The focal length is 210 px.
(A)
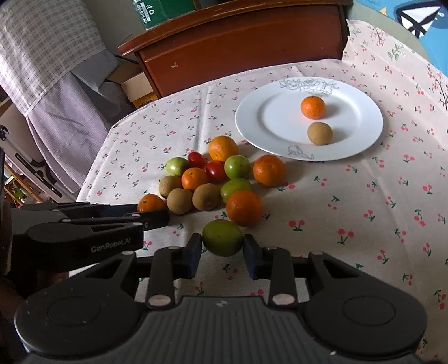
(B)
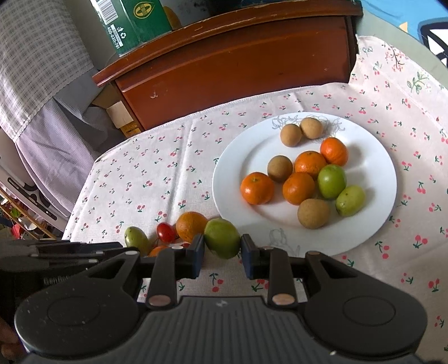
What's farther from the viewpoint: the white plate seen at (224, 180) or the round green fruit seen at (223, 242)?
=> white plate
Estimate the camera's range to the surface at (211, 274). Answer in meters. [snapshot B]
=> 0.181
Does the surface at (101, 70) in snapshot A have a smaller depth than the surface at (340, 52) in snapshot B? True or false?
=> False.
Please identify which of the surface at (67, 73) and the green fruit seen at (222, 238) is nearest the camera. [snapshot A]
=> green fruit seen at (222, 238)
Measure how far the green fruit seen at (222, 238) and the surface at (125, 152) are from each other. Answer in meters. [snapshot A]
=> 0.296
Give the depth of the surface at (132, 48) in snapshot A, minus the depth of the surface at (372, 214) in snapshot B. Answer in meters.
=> 0.188
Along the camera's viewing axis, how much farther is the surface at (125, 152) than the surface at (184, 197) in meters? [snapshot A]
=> 0.144
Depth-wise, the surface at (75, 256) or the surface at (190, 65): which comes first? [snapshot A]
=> surface at (75, 256)
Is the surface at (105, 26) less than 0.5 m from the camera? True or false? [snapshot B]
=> True.
